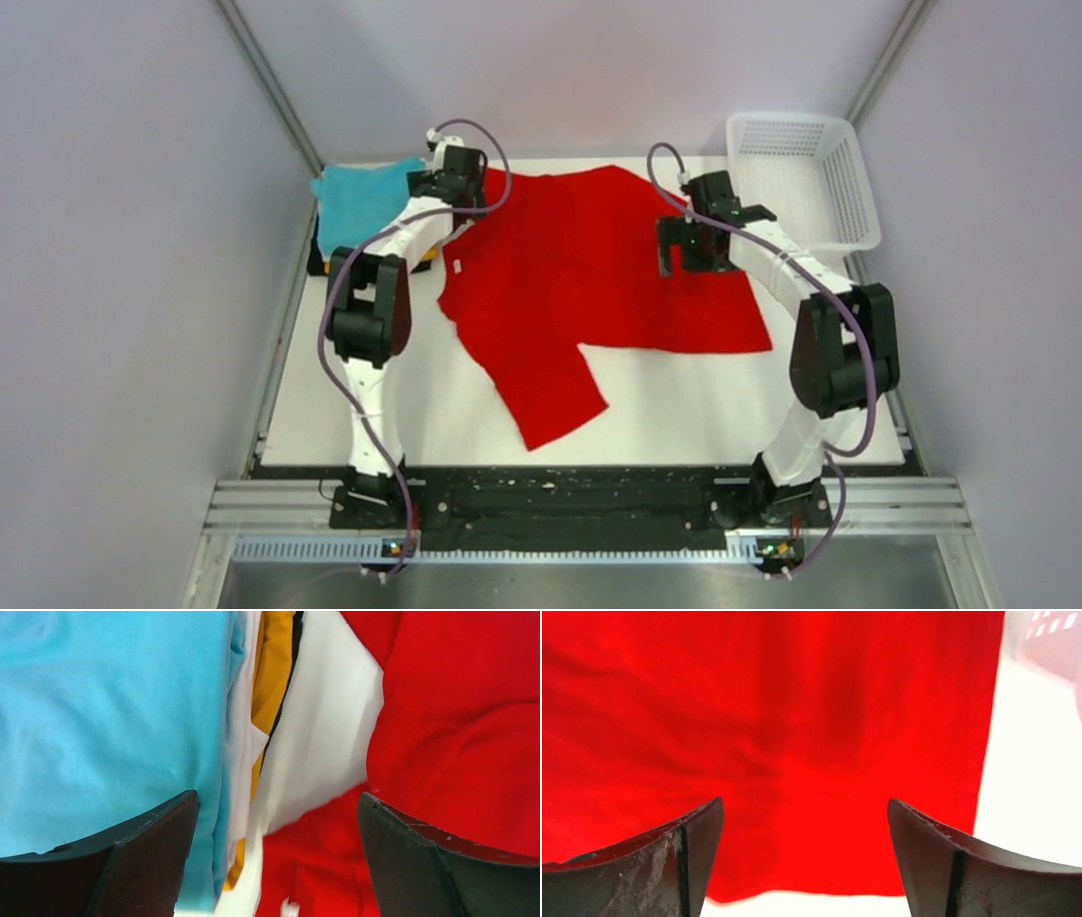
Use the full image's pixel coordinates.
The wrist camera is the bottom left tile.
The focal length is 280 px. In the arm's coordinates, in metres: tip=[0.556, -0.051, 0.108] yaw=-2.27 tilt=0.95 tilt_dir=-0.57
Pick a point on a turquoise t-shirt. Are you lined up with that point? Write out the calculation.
Turquoise t-shirt: pixel (108, 706)
Going straight down, the gripper lands at: (290, 794)
Gap right in the image ≈ -0.089 m
Gap up in the image ≈ 0.050 m
Image right, in the arm's axes = (cos(yaw), sin(yaw)) = (cos(-2.27), sin(-2.27)) = (-0.644, -0.765)
Image up, in the arm's axes = (-sin(yaw), cos(yaw)) = (0.765, -0.644)
Move = gap right · image right + gap up · image up = -0.089 · (-0.644, -0.765) + 0.050 · (0.765, -0.644) = (0.096, 0.036) m
Target = tip + move = (0.556, -0.051) + (0.096, 0.036) = (0.652, -0.015) m
Length of the move = √(0.096² + 0.036²) = 0.103 m
Lined up (within 0.02 m)? 0.103 ≥ 0.02, so no
